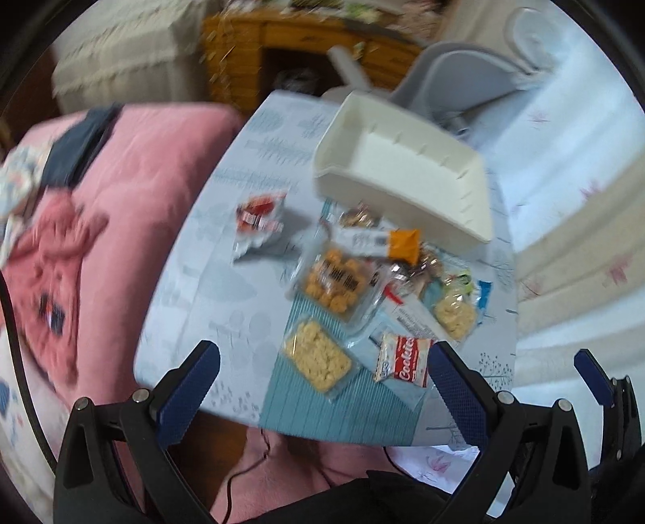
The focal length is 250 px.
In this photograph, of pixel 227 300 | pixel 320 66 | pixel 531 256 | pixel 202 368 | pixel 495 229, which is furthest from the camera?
pixel 320 66

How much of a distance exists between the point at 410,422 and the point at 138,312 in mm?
586

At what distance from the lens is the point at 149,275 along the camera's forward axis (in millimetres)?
479

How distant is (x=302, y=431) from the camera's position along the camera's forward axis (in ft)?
0.940

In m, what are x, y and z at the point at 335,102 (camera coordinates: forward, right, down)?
(0.790, 0.052, -0.657)

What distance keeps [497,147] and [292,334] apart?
70.0 centimetres

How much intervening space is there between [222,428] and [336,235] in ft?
3.064

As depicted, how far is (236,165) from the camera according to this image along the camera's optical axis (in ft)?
1.310

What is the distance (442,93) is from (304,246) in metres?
0.586

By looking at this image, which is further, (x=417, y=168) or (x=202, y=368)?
(x=417, y=168)

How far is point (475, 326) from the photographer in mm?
380

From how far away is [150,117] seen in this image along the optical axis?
566mm

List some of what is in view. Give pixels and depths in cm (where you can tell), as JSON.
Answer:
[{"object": "empty white bin", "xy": [407, 169], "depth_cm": 46.6}, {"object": "grey chair", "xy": [456, 77]}, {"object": "orange-ended bar", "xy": [383, 242], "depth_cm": 34.0}, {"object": "red-and-white bag", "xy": [258, 220], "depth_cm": 31.9}, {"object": "pink bed", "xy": [121, 202], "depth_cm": 47.0}, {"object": "small table", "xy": [210, 282], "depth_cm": 33.0}]

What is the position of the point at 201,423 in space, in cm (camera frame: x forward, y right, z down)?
(80.6, -49.9, 62.6)

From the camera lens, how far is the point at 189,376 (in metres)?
0.082

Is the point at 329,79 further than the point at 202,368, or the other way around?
the point at 329,79

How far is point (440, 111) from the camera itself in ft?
1.927

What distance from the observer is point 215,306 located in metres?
0.321
